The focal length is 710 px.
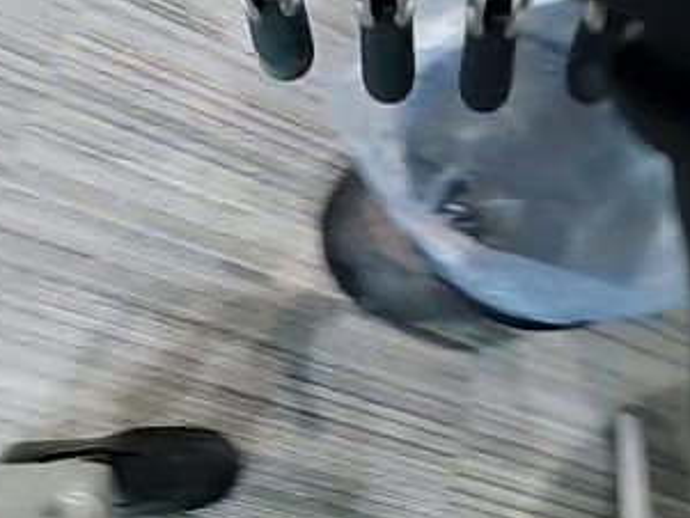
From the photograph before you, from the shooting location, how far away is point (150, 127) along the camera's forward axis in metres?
0.621

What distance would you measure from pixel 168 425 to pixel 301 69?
0.462 m

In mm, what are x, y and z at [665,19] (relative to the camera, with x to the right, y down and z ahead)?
(27, -21, 56)

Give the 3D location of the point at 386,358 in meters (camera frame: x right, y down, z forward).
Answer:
(0.038, 0.087, 0.643)

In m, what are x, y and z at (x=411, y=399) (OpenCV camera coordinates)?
(0.060, 0.124, 0.645)

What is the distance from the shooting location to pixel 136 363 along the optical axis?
0.605 metres

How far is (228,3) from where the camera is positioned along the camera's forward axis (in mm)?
645

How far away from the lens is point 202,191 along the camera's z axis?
0.624 meters

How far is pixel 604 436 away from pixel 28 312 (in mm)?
506

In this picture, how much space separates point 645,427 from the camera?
0.694m

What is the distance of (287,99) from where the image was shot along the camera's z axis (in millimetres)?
647

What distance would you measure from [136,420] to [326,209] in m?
0.219

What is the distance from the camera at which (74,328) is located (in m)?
0.599

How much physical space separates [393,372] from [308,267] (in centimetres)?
11.9

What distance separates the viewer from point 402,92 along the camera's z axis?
21.2 cm

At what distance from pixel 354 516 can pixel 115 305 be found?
257mm

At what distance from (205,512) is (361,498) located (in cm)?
12.1

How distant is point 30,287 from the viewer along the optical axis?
0.597 meters
